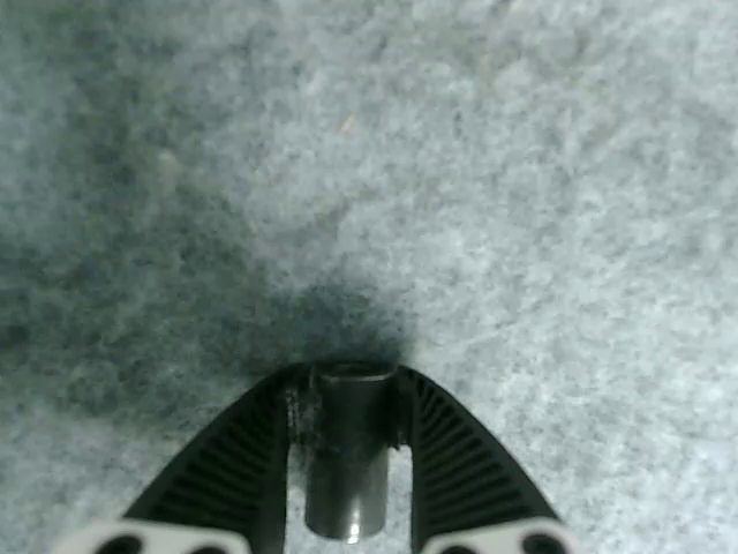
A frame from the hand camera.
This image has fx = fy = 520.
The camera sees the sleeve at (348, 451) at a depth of 101 mm.
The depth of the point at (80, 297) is 108 mm.
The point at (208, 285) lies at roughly 108 mm from the camera.
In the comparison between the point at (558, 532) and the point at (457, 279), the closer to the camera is the point at (558, 532).
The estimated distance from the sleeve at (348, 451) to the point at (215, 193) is 57 mm.
